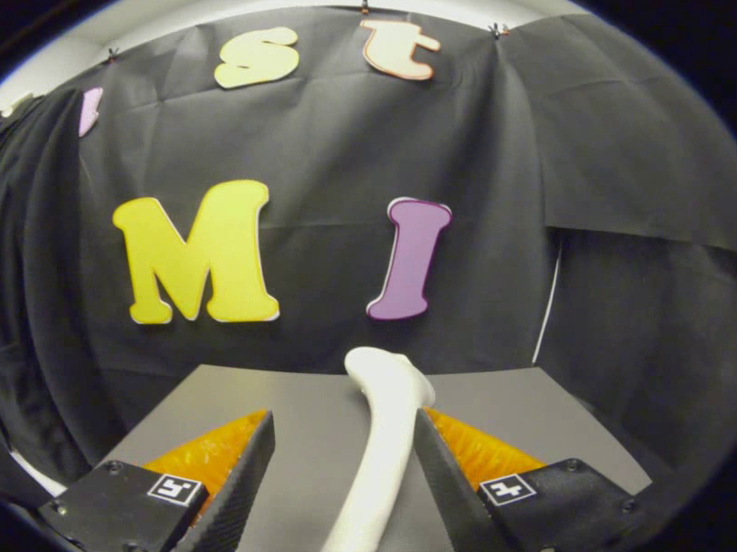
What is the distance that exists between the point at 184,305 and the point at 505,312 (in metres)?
0.71

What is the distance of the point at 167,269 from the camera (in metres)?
0.52

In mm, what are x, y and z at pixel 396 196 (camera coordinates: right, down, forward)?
(57, -181, 564)

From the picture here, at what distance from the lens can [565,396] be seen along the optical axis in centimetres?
29.2

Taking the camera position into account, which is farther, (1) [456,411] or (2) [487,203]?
(2) [487,203]

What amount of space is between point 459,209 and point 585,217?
269mm

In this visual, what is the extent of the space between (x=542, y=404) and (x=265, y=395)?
0.35 m

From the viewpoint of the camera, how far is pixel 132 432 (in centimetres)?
19.0

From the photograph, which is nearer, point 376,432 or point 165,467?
point 165,467

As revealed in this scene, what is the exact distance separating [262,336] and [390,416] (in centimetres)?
45.0

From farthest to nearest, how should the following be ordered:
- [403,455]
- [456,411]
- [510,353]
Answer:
[510,353] → [456,411] → [403,455]

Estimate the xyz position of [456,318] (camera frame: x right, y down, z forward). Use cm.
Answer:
(19.7, 10.7, 63.2)

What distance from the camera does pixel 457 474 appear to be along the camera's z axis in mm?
76

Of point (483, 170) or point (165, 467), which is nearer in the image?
point (165, 467)

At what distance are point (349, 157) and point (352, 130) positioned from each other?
0.232 ft

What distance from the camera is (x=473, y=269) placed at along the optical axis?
60.5 centimetres

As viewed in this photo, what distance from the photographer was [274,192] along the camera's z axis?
0.54 meters

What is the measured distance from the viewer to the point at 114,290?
50.4cm

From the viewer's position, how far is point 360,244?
579 millimetres

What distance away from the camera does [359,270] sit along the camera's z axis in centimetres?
59.1

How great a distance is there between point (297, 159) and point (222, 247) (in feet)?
0.82

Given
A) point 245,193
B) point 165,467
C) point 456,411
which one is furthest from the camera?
point 245,193

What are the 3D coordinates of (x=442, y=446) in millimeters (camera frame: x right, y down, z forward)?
(32, 79, 98)
